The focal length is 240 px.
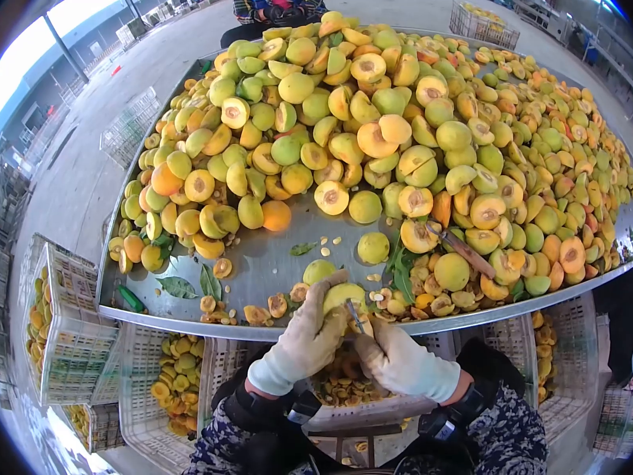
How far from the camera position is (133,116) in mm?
1109

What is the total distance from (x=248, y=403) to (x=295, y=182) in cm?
36.1

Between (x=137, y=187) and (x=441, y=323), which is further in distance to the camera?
(x=137, y=187)

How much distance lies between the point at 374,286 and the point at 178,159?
0.425 meters

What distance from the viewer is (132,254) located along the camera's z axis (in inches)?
17.45

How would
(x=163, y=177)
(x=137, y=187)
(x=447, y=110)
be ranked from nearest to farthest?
(x=447, y=110)
(x=163, y=177)
(x=137, y=187)

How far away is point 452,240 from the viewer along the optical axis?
1.144ft

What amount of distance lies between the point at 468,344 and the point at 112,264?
3.171ft

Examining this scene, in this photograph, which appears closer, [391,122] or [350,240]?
[391,122]

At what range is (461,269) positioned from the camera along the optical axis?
334 mm

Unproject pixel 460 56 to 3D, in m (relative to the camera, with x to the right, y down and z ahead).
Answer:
(0.505, -0.650, 0.569)

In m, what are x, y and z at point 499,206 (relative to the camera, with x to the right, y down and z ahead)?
(0.310, -0.054, 0.326)

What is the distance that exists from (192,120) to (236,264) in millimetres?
314

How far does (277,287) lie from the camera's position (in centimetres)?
41.3

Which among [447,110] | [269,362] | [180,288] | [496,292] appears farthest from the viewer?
[180,288]

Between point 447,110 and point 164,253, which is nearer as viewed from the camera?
point 447,110

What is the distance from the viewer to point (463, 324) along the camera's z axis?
0.993ft

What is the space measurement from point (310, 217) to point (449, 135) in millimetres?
292

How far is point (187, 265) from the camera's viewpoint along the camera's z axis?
452mm

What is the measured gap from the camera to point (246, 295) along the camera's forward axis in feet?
1.364

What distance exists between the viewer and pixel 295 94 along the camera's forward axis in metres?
0.384

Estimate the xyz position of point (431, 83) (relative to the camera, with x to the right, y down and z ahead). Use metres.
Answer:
(0.201, -0.277, 0.334)

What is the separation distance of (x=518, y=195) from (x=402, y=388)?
39.6cm
